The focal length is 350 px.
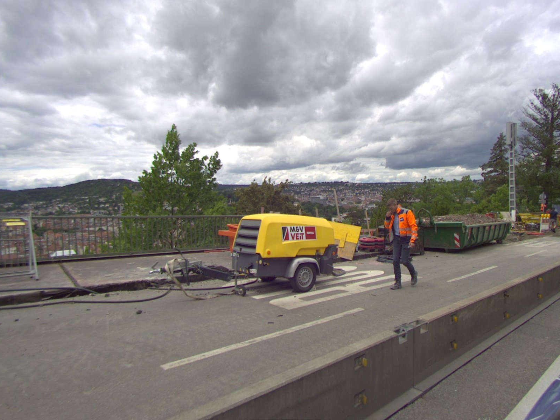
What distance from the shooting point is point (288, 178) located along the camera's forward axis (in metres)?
21.8

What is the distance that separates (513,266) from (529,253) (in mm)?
3540

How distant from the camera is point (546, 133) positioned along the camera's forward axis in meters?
41.7

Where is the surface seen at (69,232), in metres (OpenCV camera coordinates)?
(-4.94, 0.51, 8.27)

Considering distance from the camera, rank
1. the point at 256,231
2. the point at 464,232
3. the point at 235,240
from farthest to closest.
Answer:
1. the point at 464,232
2. the point at 235,240
3. the point at 256,231

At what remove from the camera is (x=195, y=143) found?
59.2 feet

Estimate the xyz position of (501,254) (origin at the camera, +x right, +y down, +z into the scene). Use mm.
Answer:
(7355, 1424, 11403)

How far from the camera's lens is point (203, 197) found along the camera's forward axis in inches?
723

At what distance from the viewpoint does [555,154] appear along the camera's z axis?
42.0 m

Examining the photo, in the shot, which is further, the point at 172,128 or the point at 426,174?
the point at 426,174

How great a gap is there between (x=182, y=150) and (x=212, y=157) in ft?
5.38

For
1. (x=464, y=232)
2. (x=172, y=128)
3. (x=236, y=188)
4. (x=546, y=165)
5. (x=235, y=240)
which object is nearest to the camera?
(x=235, y=240)

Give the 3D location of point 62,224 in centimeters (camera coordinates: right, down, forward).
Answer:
(-513, 34, 832)

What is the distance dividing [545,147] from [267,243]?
2001 inches

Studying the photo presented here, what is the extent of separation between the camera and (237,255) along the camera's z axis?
619 centimetres

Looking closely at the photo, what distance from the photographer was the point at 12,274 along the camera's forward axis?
21.1 ft

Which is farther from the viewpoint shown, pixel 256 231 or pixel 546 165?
pixel 546 165

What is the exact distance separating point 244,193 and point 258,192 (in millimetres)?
1830

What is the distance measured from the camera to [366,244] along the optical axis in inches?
458

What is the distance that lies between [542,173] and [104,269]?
49433 millimetres

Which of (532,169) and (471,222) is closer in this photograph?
(471,222)

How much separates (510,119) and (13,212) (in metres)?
35.5

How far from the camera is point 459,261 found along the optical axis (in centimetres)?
984
